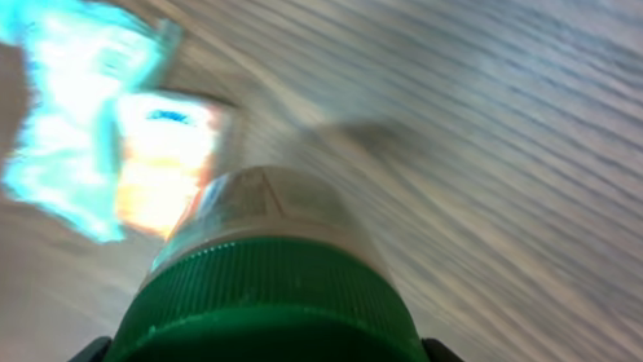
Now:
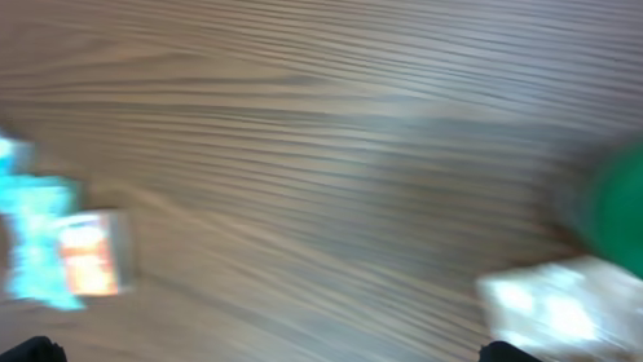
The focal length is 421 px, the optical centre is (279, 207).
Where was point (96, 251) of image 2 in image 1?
[190, 169]
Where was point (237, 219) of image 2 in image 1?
[449, 195]
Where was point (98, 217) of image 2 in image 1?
[210, 115]
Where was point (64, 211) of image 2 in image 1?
[140, 83]
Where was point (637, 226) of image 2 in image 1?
out of view
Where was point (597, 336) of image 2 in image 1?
out of view
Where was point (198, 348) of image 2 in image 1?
hidden
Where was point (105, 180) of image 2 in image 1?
[223, 51]
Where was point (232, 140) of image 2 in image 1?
[506, 67]
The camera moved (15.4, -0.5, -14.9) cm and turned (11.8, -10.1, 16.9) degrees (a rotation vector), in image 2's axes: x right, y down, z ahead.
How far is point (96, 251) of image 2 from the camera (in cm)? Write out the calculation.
Same point in image 1: (190, 169)
Lens distortion: small
Corrected for the turn = (190, 169) rotated by (-11.8, 10.1, -16.9) degrees = (270, 271)
Disparity in x = 270 - 96 = 174 px
Pixels from centre = 270 - 279 = -9 px
Depth = (focal length * move right - pixels from centre * move ahead) / disparity = (421 * 15.4 - (-9) * (-14.9)) / 174 = (6483.4 - 134.1) / 174 = 6349.3 / 174 = 36.5 cm
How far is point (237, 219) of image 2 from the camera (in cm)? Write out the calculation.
Same point in image 1: (449, 195)
Lens distortion: small
Corrected for the turn = (449, 195) rotated by (-11.8, 10.1, -16.9) degrees = (544, 219)
Disparity in x = 544 - 237 = 307 px
Pixels from centre = 544 - 279 = 265 px
Depth = (focal length * move right - pixels from centre * move ahead) / disparity = (421 * 15.4 - 265 * (-14.9)) / 307 = (6483.4 - (-3948.5)) / 307 = 10431.9 / 307 = 34.0 cm
